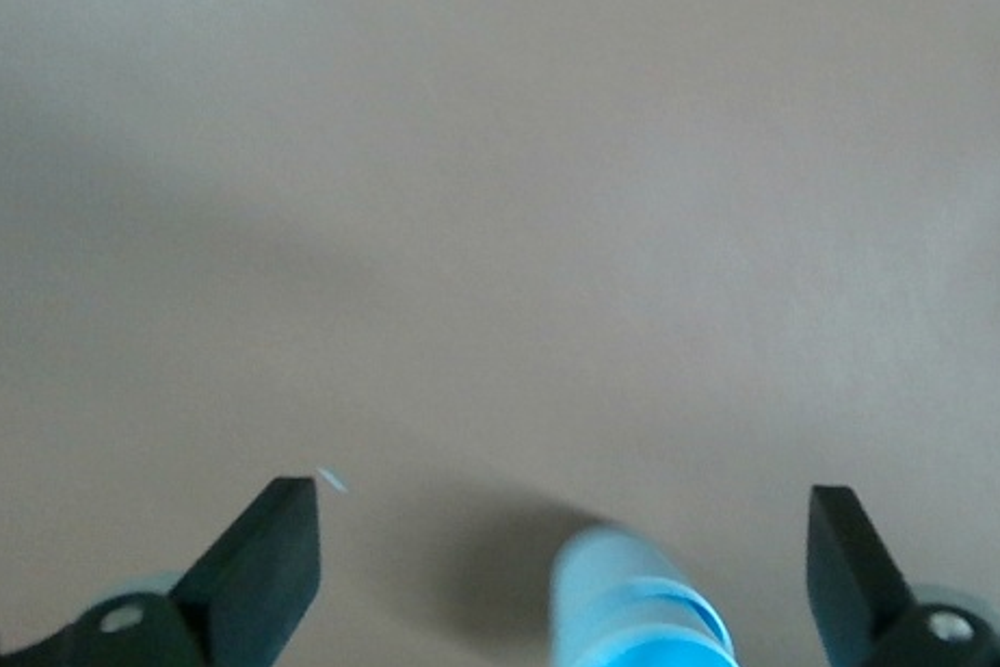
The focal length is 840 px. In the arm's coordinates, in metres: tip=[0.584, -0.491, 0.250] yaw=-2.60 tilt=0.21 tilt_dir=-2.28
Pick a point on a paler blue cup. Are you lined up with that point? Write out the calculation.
Paler blue cup: at (641, 646)
Spot straight below the gripper: (495, 330)
Error right in the image: about 0.042 m
Error up in the image: about -0.093 m
Image right, in the arm's axes = (cos(yaw), sin(yaw)) = (cos(-2.60), sin(-2.60)) = (-0.857, -0.516)
Image up, in the arm's axes = (-sin(yaw), cos(yaw)) = (0.516, -0.857)
Move = error right * image right + error up * image up = 0.042 * (-0.857, -0.516) + (-0.093) * (0.516, -0.857) = (-0.084, 0.058) m
Goal = tip + move = (0.584, -0.491) + (-0.084, 0.058) = (0.500, -0.433) m
Length of the move = sqrt((-0.084)^2 + 0.058^2) = 0.102 m
Lined up (within 0.02 m)? 0.102 >= 0.02, so no
